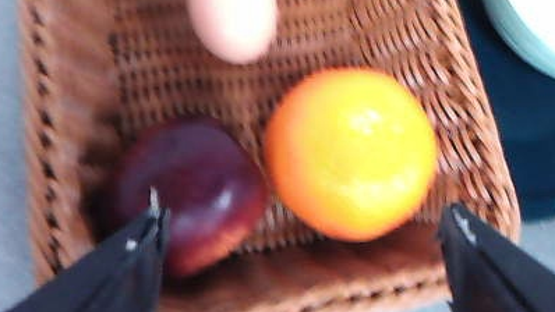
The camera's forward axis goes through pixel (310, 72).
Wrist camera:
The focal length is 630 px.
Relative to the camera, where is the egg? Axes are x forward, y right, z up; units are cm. [29.7, -3.7, 3.4]
